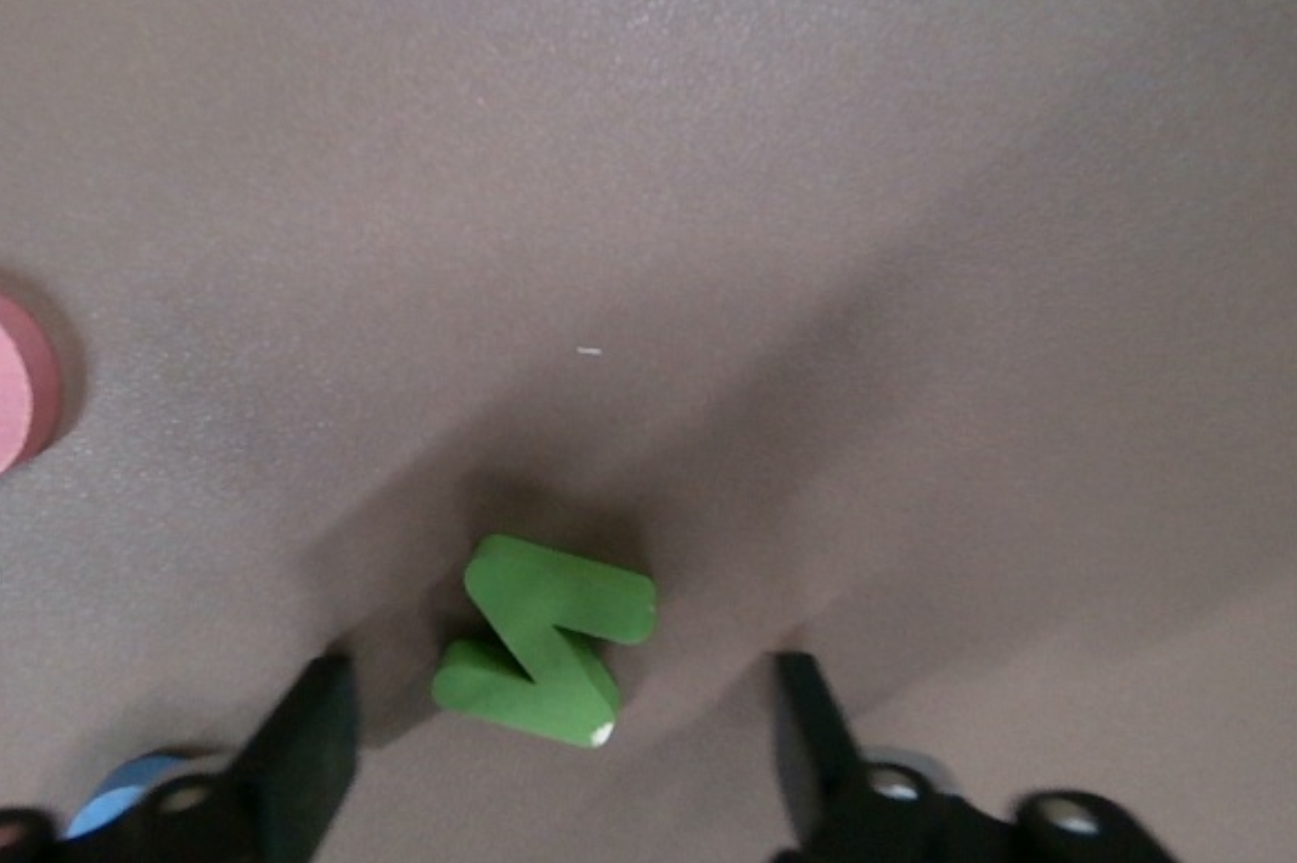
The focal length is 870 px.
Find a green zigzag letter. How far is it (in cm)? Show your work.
Location: (542, 598)
Edge pixels: (521, 730), (572, 556)
Apparent size = √((572 − 521)² + (730 − 556)²) = 181 px
Actual size ≈ 3.0 cm
Distance from the camera = focal length × actual size ÷ apparent size = 870 × 3.0 ÷ 181 = 14.4 cm
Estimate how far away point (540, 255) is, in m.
0.134
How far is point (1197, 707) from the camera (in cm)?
15.3
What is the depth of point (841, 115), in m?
0.130
